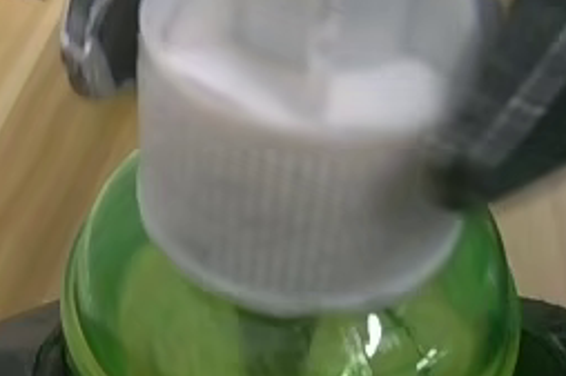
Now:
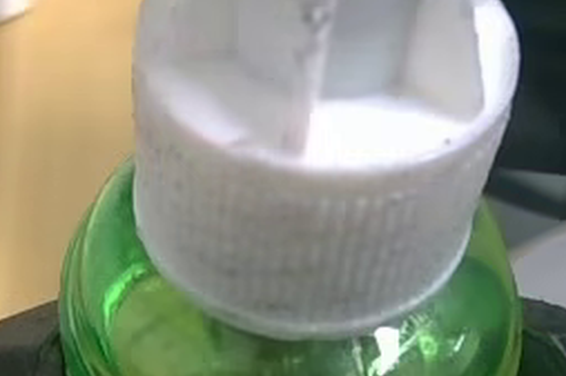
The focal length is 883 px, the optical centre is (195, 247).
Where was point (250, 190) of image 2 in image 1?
moved
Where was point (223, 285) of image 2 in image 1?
moved
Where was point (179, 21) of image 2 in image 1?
moved
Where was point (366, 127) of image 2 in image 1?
moved
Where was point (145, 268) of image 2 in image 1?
moved
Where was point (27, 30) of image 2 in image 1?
hidden
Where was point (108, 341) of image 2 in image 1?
moved
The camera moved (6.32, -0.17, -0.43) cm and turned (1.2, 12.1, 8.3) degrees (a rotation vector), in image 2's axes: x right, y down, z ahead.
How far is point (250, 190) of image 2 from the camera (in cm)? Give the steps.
In image 1: it moved, so can't triangulate
Estimated depth ≈ 5.8 cm
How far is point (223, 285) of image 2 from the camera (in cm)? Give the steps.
In image 1: it moved, so can't triangulate
Estimated depth ≈ 6.3 cm
